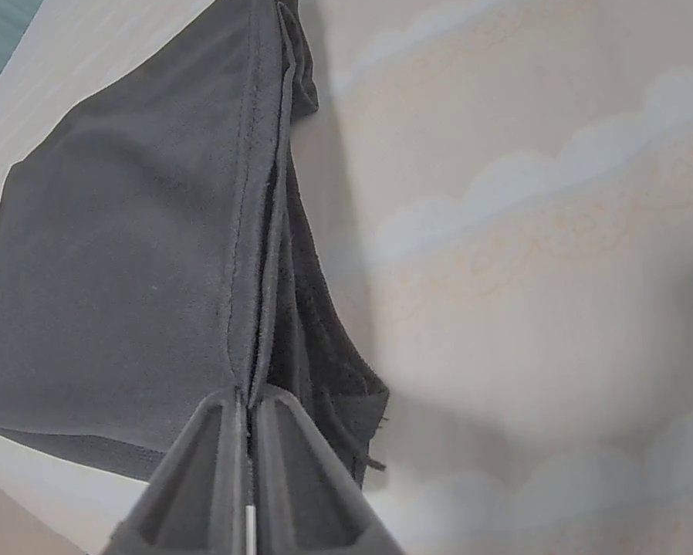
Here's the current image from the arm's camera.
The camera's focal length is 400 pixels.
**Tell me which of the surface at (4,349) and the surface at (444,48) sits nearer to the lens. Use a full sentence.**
Comparing how far the surface at (4,349) and the surface at (444,48) are from the camera, the nearer is the surface at (444,48).

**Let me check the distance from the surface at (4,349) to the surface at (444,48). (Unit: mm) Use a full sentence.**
A straight line from the surface at (4,349) to the surface at (444,48) would be 277 millimeters long.

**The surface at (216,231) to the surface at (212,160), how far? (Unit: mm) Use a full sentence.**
The vector from the surface at (216,231) to the surface at (212,160) has a length of 32 millimeters.

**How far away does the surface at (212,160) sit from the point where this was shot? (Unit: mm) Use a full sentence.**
The surface at (212,160) has a depth from the camera of 143 millimeters.

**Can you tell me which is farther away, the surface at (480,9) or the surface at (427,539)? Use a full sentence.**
Of the surface at (480,9) and the surface at (427,539), the more distant from the viewpoint is the surface at (480,9).

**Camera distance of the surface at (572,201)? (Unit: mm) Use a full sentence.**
The surface at (572,201) lies at roughly 102 millimeters from the camera.

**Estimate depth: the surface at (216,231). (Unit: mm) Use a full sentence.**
The camera depth at the surface at (216,231) is 133 millimeters.

